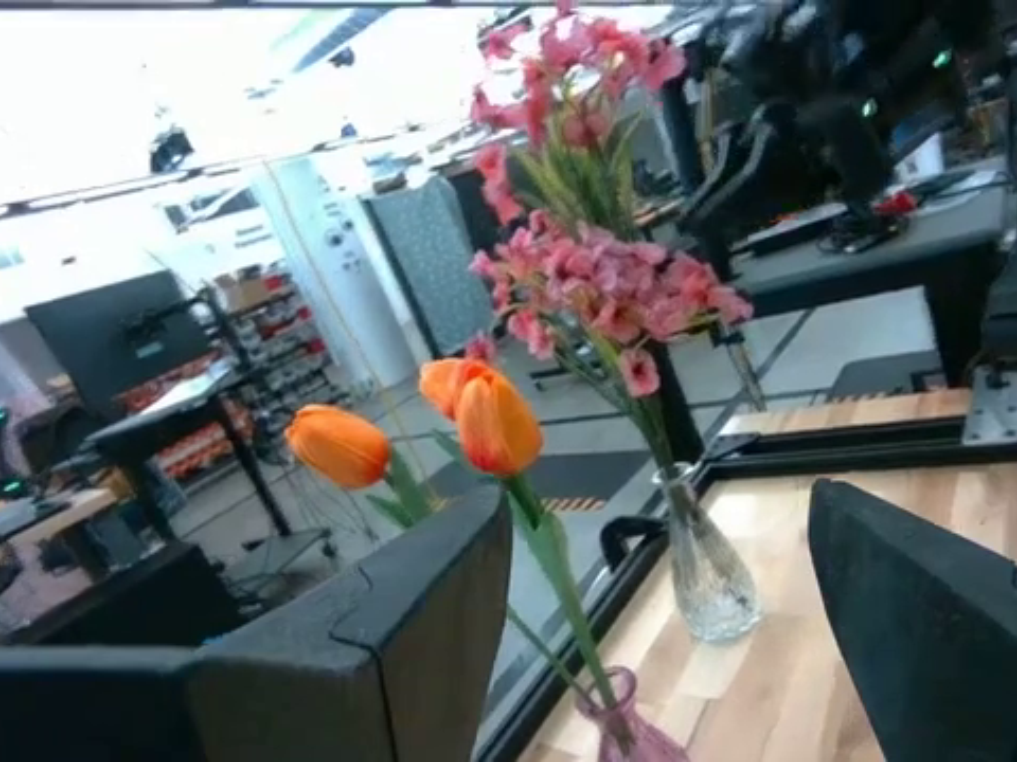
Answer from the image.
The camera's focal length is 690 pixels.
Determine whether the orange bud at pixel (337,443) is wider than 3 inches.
no

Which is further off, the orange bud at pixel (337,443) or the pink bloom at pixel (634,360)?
the pink bloom

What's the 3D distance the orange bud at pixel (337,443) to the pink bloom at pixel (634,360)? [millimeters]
approximately 195 millimeters

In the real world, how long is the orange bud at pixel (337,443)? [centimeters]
approximately 4.6 centimeters

